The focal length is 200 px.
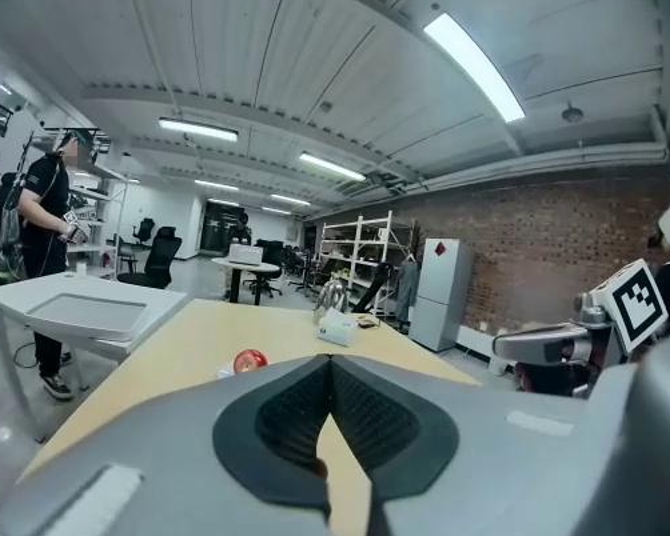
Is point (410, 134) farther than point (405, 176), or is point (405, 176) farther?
point (405, 176)

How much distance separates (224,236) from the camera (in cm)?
502.1

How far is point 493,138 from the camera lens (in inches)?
75.23

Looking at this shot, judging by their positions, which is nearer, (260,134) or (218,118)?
(218,118)

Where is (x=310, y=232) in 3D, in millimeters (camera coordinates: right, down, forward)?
(-648, -936, 5219)

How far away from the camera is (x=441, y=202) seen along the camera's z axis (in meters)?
3.17

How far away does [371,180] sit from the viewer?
370.5 cm

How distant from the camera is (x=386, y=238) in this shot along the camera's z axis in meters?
3.42

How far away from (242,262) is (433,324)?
267.9 cm

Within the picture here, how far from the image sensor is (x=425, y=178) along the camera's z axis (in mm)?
3466

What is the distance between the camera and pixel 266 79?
1595mm

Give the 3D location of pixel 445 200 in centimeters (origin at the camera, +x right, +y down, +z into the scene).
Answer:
(187.9, -113.0, 309.9)

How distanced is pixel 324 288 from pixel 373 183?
11.189 ft

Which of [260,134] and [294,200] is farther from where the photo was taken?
[294,200]

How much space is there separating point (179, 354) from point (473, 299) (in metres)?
3.23

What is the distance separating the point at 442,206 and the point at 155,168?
21.951 feet

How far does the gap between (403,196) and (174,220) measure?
5887 mm

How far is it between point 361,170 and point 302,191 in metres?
1.95

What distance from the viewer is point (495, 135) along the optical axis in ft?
6.05

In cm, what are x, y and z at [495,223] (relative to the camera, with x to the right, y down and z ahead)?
(223.5, -59.8, 235.3)

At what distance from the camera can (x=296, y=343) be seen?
0.68 metres

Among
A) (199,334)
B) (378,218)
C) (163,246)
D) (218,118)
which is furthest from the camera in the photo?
(378,218)

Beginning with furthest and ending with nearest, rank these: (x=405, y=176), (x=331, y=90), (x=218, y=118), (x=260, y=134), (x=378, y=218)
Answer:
(x=378, y=218) → (x=405, y=176) → (x=260, y=134) → (x=218, y=118) → (x=331, y=90)
